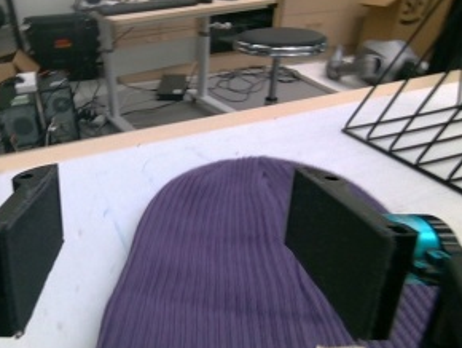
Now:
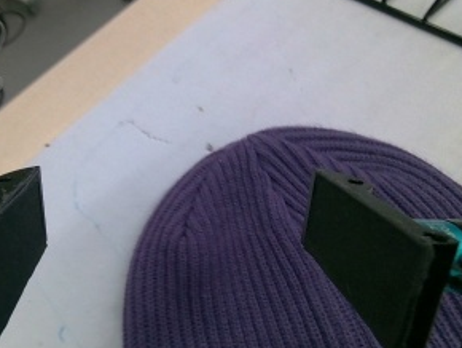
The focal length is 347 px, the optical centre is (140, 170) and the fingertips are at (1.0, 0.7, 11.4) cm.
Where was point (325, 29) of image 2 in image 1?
[328, 143]
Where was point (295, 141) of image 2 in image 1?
[290, 164]
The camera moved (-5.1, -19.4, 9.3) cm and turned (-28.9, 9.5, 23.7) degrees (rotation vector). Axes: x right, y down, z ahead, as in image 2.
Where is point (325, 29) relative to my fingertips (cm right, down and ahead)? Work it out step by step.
In image 1: (328, 143)
Lens distortion: small
Without the rotation = (328, 143) rotated by (28.9, -9.5, -23.7) degrees = (225, -125)
Disparity in y = -125 - 29 = -154 px
Pixels from centre = -125 - 170 = -295 px
Depth = (focal length · move down - pixels from centre · move ahead) / disparity = (347 · (-19.4) - (-295) · 9.3) / (-154) = (-6731.8 - (-2743.5)) / (-154) = -3988.3 / (-154) = 25.9 cm
Right of the camera ≈ 14.0 cm
Down from the camera ≈ -10.6 cm
Offset = (right, down, depth) - fingertips = (14.0, -10.6, 25.9) - (1.0, 0.7, 11.4) = (13.0, -11.3, 14.5) cm
Would closing now pinch that exact spot? no
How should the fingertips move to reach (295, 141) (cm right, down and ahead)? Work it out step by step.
In image 1: (290, 164)
Lens distortion: small
Without the rotation = (290, 164) rotated by (28.9, -9.5, -23.7) degrees = (192, -79)
Disparity in y = -79 - 141 = -220 px
Pixels from centre = -79 - 170 = -249 px
Depth = (focal length · move down - pixels from centre · move ahead) / disparity = (347 · (-19.4) - (-249) · 9.3) / (-220) = (-6731.8 - (-2315.7)) / (-220) = -4416.1 / (-220) = 20.1 cm
Right of the camera = (x - centre x) · depth / focal length = (295 - 140) · 20.1 / 347 = 9.0 cm
Down from the camera = (y - centre y) · depth / focal length = (141 - 170) · 20.1 / 347 = -1.7 cm
Offset = (right, down, depth) - fingertips = (9.0, -1.7, 20.1) - (1.0, 0.7, 11.4) = (8.0, -2.4, 8.7) cm
Would closing now pinch that exact spot? no
